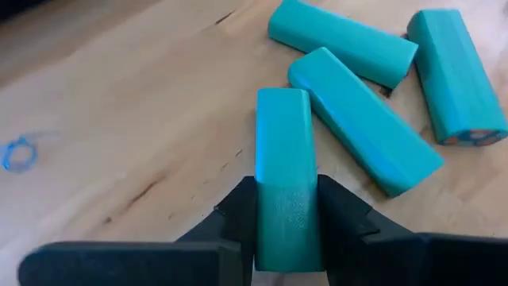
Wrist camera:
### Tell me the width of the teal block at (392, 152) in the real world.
2.2 centimeters

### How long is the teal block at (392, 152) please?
6.7 centimeters

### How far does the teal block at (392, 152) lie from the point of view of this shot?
9.3 centimeters

